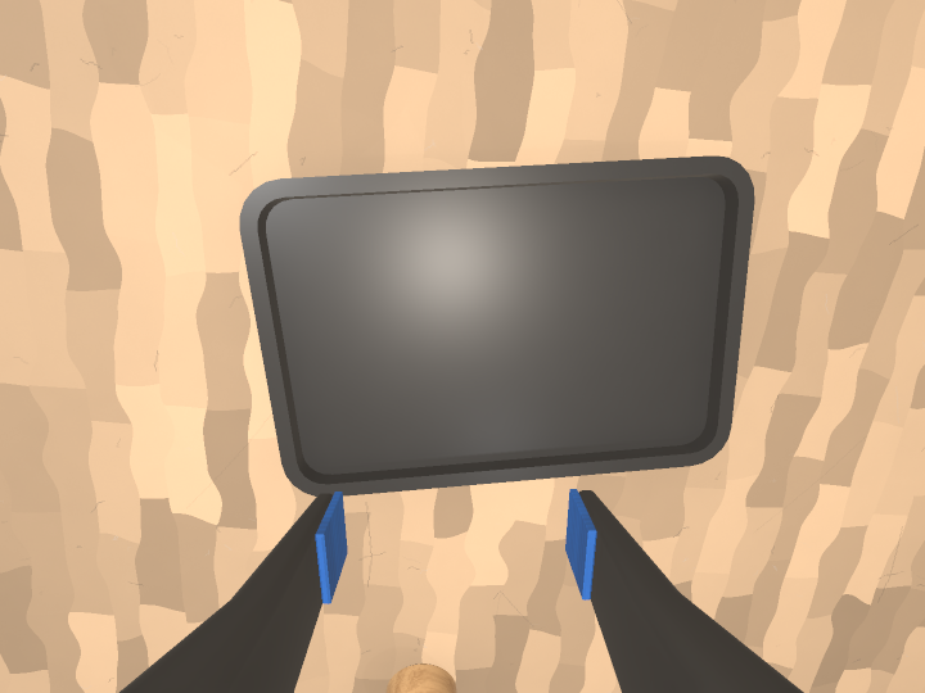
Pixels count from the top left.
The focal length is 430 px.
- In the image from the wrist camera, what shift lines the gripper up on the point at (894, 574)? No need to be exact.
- Adjust 26 cm right and 13 cm down.
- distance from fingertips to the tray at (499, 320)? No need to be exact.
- That's about 12 cm.
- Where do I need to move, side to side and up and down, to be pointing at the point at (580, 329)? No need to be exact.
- It needs 6 cm right and 2 cm up.
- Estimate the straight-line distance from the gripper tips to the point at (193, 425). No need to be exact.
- Around 17 cm, I'd say.
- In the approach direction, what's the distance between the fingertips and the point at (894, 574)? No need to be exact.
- Looks like 12 cm.
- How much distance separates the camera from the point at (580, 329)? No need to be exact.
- That's 21 cm.
